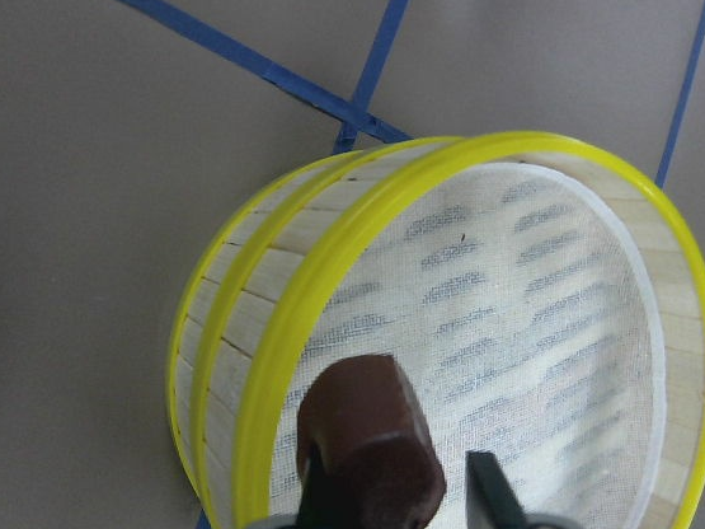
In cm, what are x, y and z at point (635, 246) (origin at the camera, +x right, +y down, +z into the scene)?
(13.1, -0.8, 27.1)

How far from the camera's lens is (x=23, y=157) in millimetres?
238

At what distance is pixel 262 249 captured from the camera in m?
0.21

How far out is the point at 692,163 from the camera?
1.458ft

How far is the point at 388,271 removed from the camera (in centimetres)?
22.3

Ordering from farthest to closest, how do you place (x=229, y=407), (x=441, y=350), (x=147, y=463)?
1. (x=147, y=463)
2. (x=441, y=350)
3. (x=229, y=407)

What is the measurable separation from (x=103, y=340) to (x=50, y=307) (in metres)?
0.03

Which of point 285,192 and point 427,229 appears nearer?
point 427,229

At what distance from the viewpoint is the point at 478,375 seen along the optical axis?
248 millimetres

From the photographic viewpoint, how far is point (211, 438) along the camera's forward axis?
0.639 ft

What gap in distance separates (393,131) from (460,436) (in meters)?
0.16

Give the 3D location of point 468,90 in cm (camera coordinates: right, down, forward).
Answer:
(6.6, -10.0, 34.1)

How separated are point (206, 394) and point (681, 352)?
0.723ft

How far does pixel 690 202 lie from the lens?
44.7 centimetres

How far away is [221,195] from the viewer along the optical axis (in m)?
0.28

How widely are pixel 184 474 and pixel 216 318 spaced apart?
0.11 m

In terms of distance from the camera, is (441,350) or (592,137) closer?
(441,350)

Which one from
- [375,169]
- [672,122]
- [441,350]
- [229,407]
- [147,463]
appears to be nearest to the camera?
[229,407]

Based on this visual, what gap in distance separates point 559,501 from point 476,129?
0.673 feet

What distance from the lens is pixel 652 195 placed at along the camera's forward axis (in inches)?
9.62

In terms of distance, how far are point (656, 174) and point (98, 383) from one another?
0.39 metres

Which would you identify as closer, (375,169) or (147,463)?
(375,169)

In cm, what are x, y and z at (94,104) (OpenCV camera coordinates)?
(-10.8, -6.7, 24.9)
